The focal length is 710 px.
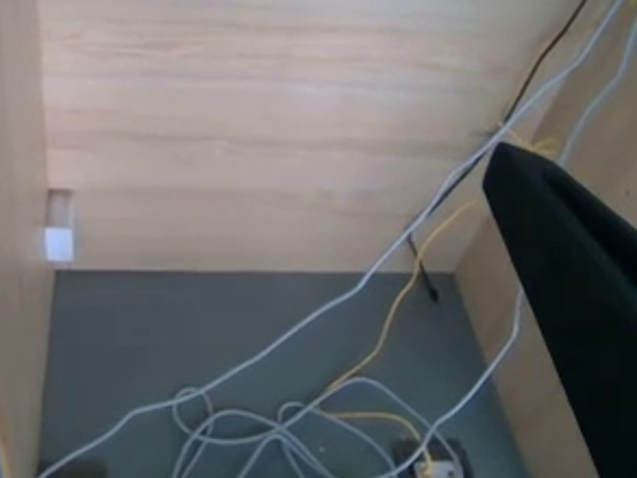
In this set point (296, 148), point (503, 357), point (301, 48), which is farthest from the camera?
point (503, 357)

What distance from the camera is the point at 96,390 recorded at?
44.12 inches

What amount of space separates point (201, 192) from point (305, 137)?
0.602ft

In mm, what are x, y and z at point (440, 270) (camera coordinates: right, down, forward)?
(207, 58, 1415)

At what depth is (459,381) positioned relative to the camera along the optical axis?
130.3cm

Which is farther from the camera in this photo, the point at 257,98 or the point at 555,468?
the point at 555,468

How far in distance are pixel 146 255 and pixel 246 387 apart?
10.79 inches

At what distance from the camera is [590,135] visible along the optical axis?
1091 millimetres

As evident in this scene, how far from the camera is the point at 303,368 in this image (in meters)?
1.237

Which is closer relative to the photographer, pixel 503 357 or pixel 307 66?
pixel 307 66

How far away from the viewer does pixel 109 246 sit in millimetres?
1207

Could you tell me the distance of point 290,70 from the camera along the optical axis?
101.7cm

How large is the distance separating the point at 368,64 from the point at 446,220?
37.0 cm

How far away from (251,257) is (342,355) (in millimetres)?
221

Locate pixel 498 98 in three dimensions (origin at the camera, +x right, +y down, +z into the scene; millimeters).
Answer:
(250, -200, 1135)

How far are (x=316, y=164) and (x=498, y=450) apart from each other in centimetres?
52.4

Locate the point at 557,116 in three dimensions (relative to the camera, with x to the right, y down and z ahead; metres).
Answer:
(0.329, -0.175, 1.145)

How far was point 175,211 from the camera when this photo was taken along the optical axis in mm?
1178

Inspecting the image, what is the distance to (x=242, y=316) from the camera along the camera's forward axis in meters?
1.267

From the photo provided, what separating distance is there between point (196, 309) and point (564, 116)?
24.72 inches

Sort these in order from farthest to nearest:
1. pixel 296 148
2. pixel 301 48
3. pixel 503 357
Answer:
pixel 503 357, pixel 296 148, pixel 301 48

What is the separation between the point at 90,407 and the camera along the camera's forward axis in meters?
1.101

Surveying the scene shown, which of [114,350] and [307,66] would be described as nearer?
[307,66]
